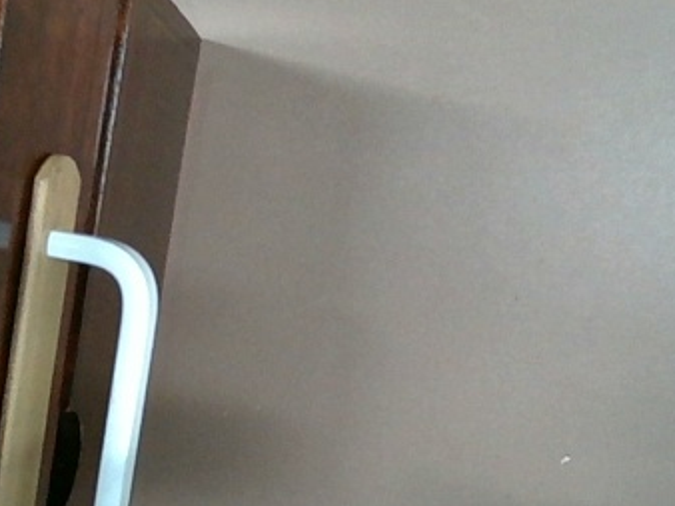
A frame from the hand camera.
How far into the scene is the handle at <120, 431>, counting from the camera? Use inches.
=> 8.2 inches
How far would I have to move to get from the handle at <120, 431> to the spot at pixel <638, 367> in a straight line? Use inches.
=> 9.7 inches
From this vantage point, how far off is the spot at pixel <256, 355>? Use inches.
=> 14.4 inches
